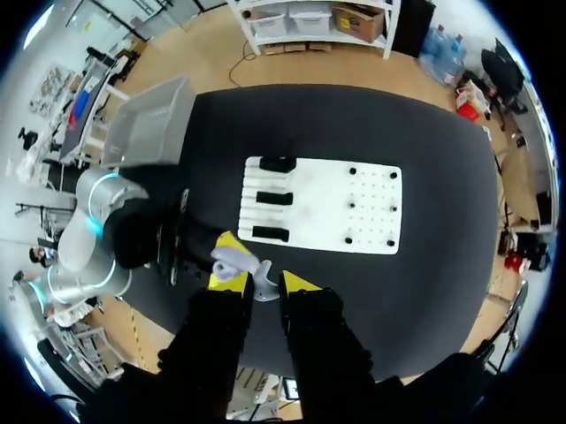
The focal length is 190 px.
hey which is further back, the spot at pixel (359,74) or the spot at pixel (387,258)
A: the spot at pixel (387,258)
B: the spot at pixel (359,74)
B
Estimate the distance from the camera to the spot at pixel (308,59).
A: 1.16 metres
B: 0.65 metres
A
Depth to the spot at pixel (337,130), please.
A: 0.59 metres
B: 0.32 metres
B
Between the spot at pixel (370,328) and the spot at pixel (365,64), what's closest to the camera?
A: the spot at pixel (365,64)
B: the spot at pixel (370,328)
B
